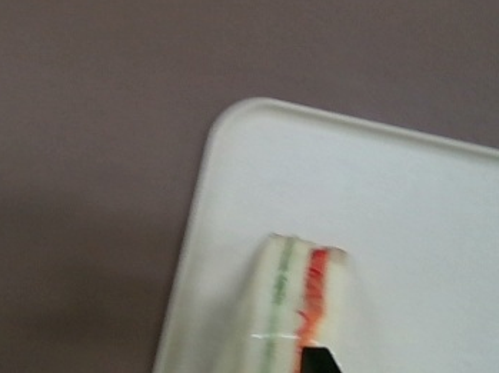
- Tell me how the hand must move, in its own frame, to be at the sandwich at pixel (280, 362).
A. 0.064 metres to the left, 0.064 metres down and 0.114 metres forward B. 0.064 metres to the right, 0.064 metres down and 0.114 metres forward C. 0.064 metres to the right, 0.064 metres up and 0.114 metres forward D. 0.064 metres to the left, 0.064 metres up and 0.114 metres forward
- B
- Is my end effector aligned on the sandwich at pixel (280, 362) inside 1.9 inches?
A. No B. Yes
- A
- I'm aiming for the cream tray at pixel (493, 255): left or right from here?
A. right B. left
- A
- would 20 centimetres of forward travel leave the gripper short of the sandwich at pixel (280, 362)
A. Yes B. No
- B
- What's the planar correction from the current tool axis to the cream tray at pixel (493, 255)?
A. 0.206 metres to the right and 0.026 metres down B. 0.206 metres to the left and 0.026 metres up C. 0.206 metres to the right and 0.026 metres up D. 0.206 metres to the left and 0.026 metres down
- A
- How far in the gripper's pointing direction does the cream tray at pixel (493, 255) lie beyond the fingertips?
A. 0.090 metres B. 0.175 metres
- B
